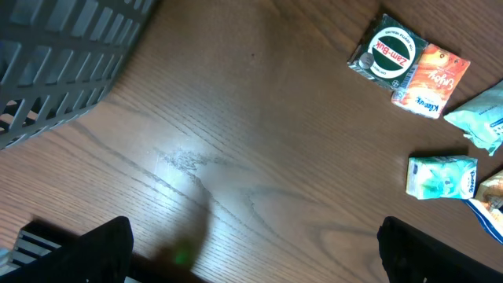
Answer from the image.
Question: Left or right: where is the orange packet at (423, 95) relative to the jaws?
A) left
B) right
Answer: B) right

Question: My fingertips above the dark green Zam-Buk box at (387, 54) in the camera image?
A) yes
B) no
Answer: B) no

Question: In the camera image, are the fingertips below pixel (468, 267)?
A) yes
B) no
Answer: B) no

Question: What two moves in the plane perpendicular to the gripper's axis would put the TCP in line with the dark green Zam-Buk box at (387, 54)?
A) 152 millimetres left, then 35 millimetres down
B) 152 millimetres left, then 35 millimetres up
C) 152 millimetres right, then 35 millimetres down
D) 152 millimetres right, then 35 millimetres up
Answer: D) 152 millimetres right, then 35 millimetres up

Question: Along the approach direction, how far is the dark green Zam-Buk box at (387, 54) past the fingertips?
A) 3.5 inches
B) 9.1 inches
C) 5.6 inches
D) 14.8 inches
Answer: B) 9.1 inches

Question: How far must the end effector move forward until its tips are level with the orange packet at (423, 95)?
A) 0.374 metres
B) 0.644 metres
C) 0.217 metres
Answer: C) 0.217 metres

